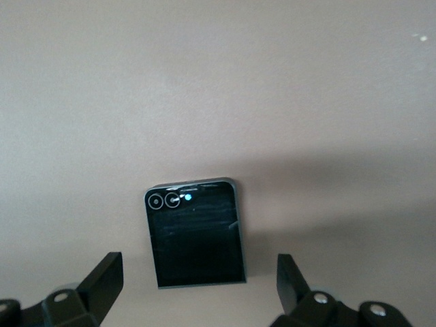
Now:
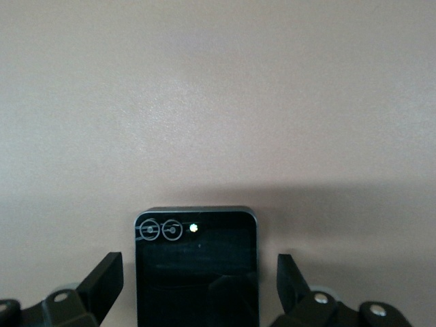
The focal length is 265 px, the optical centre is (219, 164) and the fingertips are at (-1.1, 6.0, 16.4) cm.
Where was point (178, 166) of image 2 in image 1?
[172, 151]
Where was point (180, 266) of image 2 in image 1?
[181, 225]
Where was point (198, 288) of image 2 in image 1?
[196, 241]
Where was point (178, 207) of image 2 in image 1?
[175, 183]
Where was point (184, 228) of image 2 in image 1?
[181, 198]
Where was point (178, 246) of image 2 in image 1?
[178, 212]
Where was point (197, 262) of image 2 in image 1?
[193, 222]
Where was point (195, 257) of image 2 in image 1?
[191, 218]
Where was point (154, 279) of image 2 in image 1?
[163, 237]
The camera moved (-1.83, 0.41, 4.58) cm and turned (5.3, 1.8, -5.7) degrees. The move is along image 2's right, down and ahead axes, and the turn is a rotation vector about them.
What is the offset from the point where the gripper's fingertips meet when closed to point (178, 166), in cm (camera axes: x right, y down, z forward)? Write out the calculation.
In image 1: (172, 151)
Lens distortion: small
Without the rotation = (172, 151) rotated by (-5.3, -1.8, 5.7) degrees = (164, 170)
Disparity in x = 164 − 178 = -14 px
Pixels from centre = 164 − 219 = -55 px
Depth = (focal length × move right − pixels from centre × move ahead) / disparity = (265 × (-1.83) − (-55) × 4.58) / (-14) = (-484.95 − (-251.9)) / (-14) = -233.05 / (-14) = 16.6 cm
Right of the camera = (x − centre x) × depth / focal length = (178 − 219) × 16.6 / 265 = -2.6 cm
Down from the camera = (y − centre y) × depth / focal length = (166 − 164) × 16.6 / 265 = 0.1 cm
Offset = (right, down, depth) − fingertips = (-2.6, 0.1, 16.6) − (-1.1, 6.0, 16.4) = (-1.5, -5.9, 0.2) cm
Between the fingers? no
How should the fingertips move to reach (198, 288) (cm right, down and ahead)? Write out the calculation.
In image 1: (196, 241)
Lens distortion: small
Without the rotation = (196, 241) rotated by (-5.3, -1.8, 5.7) degrees = (178, 265)
Disparity in y = 265 − 288 = -23 px
Pixels from centre = 265 − 164 = 101 px
Depth = (focal length × move down − pixels from centre × move ahead) / disparity = (265 × 0.41 − 101 × 4.58) / (-23) = (108.65 − 462.58) / (-23) = -353.93 / (-23) = 15.4 cm
Right of the camera = (x − centre x) × depth / focal length = (198 − 219) × 15.4 / 265 = -1.2 cm
Down from the camera = (y − centre y) × depth / focal length = (288 − 164) × 15.4 / 265 = 7.2 cm
Offset = (right, down, depth) − fingertips = (-1.2, 7.2, 15.4) − (-1.1, 6.0, 16.4) = (-0.1, 1.2, -1.0) cm
Between the fingers? maybe
